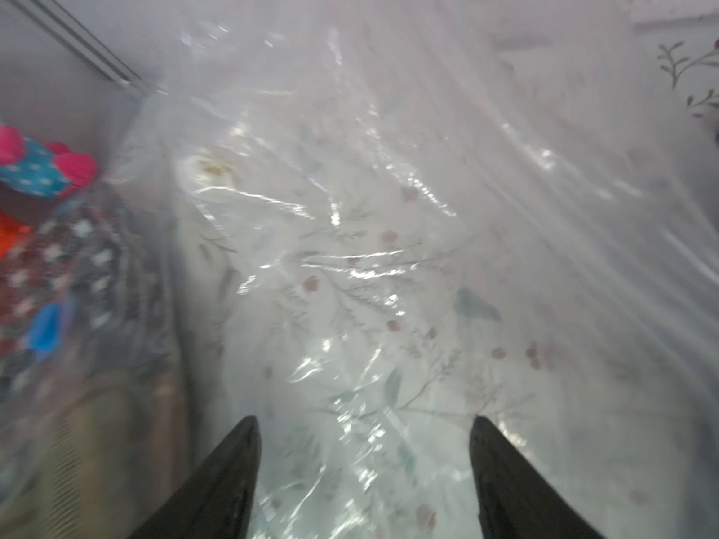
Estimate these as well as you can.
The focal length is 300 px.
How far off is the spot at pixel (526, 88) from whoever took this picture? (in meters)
It's 0.249 meters away.

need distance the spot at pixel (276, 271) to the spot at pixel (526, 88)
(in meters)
It comes to 0.266 meters.

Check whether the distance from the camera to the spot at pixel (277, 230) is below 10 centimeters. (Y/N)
N

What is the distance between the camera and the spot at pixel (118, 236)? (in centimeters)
Estimated at 33.5 centimeters.

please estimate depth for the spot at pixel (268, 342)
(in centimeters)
It's roughly 26.6 centimeters from the lens.

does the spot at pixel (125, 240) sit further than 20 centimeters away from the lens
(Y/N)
Y

